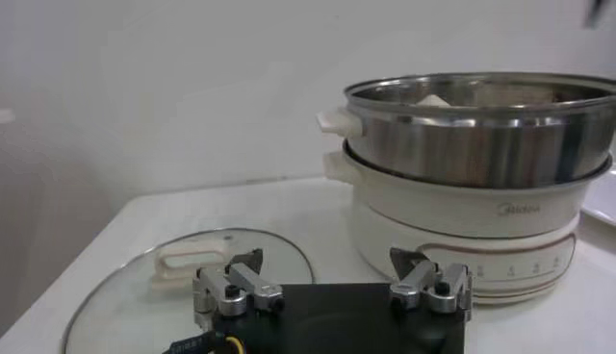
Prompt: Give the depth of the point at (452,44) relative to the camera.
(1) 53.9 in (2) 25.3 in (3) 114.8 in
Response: 2

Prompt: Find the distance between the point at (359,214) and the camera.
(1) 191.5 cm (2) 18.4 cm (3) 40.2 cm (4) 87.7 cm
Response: 3

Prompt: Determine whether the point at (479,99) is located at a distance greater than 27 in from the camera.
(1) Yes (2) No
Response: 2

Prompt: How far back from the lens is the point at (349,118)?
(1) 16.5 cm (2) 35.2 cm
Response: 2

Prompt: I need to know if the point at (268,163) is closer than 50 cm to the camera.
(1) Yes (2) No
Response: 2

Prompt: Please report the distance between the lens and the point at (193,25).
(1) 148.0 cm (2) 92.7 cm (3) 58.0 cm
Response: 3

